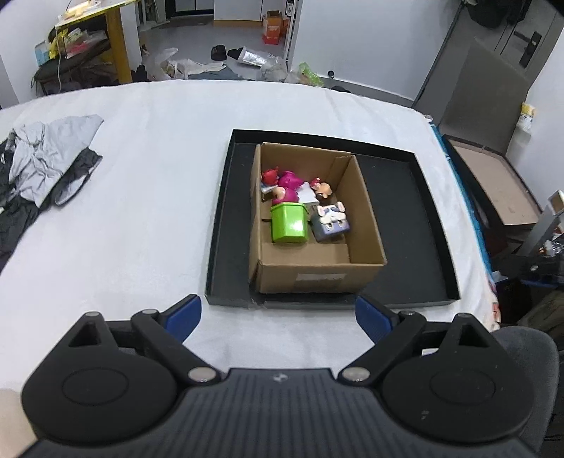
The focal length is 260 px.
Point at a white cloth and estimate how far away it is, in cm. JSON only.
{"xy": [128, 247], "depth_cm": 38.0}
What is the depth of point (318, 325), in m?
0.362
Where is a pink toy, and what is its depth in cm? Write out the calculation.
Pixel: (282, 194)
Edge pixels: (273, 196), (296, 193)
Apparent size = sqrt((296 - 273)^2 + (196 - 193)^2) = 23 px
Real size: about 3.6 cm
Distance = focal length * real size / apparent size = 260 * 3.6 / 23 = 40.7 cm
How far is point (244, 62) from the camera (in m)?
1.512
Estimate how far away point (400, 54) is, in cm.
126.2
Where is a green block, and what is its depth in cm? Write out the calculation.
Pixel: (288, 224)
Edge pixels: (271, 223), (307, 222)
Apparent size = sqrt((307 - 271)^2 + (223 - 222)^2) = 36 px
Real size: about 5.1 cm
Distance = focal length * real size / apparent size = 260 * 5.1 / 36 = 36.8 cm
